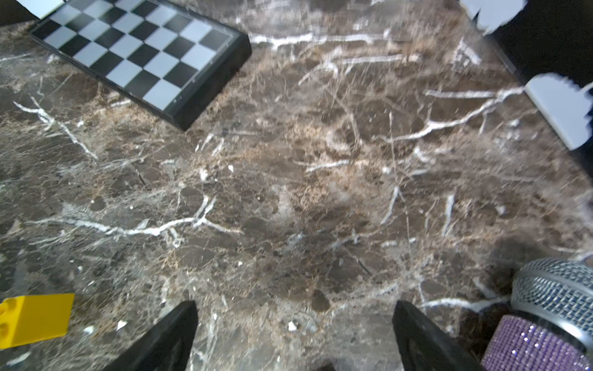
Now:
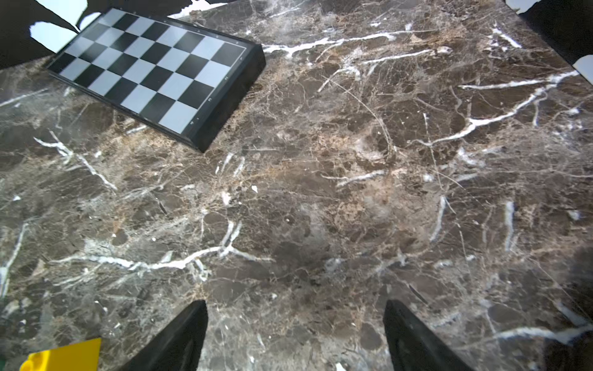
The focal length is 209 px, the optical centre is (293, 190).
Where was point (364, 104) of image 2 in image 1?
[338, 100]
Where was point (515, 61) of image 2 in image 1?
[472, 76]
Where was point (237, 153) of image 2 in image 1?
[217, 134]
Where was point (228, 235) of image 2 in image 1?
[202, 208]
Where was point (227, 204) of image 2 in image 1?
[204, 180]
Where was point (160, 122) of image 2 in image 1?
[144, 98]
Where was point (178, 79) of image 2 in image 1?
[164, 59]
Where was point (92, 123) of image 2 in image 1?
[75, 93]
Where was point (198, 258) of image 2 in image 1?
[173, 227]
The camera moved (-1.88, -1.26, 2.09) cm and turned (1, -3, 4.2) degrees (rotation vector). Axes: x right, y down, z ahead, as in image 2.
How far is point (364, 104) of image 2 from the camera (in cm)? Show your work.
Match in image 1: (338, 100)
Lens distortion: small, but non-square pixels can throw off triangulation
Depth: about 24.0 cm
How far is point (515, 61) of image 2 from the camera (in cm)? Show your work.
Match in image 1: (472, 76)
Lens distortion: small, but non-square pixels can throw off triangulation
Depth: about 23.8 cm
